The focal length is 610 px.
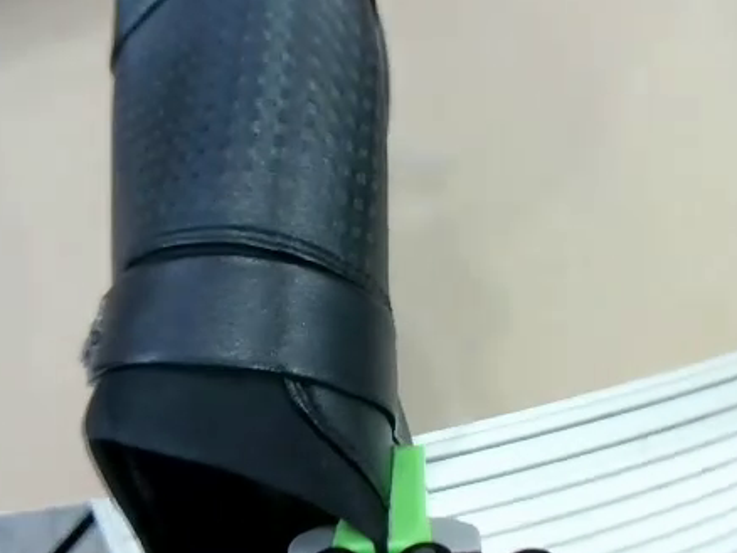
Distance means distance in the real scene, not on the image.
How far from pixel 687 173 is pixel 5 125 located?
0.45 metres

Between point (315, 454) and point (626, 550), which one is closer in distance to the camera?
point (315, 454)

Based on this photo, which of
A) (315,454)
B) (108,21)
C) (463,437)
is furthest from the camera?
(463,437)

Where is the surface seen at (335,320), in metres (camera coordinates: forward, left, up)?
(0.117, 0.006, -0.008)

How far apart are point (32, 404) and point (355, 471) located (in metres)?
0.35

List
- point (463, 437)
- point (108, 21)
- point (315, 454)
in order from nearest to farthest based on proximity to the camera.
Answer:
point (315, 454) < point (108, 21) < point (463, 437)

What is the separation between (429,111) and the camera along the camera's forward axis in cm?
35.4

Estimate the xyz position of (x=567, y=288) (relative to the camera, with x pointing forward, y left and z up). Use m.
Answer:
(0.367, -0.124, -0.006)

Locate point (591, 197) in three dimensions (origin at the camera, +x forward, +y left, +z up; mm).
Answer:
(361, -138, 50)

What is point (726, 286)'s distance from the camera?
369mm

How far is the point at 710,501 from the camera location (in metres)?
0.53

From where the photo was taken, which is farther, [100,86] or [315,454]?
[100,86]

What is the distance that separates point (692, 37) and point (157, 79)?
0.36 metres

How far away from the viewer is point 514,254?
0.36 meters

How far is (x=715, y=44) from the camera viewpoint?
0.35 meters

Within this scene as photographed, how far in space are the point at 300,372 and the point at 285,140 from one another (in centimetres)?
4.7

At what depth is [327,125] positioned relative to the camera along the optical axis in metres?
0.13

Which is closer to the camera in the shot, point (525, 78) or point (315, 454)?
point (315, 454)

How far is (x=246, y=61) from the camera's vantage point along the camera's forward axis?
0.12 meters

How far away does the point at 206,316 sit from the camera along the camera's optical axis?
108 mm

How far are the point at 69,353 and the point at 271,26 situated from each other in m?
0.31

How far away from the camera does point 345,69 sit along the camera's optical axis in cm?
13.1

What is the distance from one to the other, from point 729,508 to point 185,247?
63.7 centimetres
